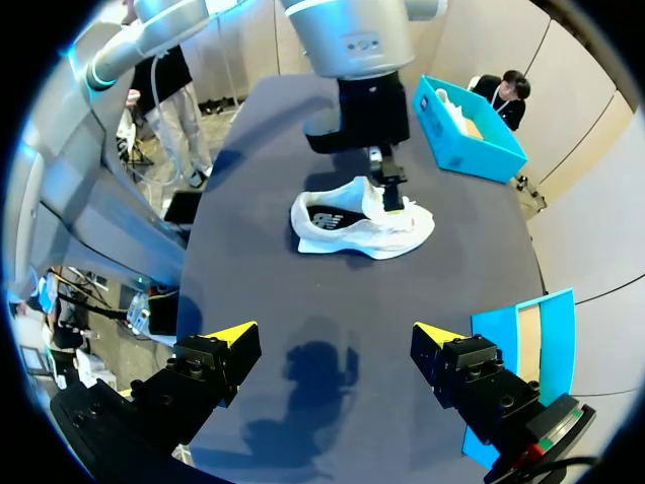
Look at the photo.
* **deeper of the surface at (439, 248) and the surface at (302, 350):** The surface at (439, 248)
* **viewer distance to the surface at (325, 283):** 40.4 centimeters
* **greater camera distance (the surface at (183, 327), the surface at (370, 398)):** The surface at (183, 327)
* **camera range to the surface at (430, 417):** 28.5 centimeters
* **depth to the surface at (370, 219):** 33.5 centimeters
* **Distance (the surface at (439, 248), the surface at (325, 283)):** 26.8 centimeters
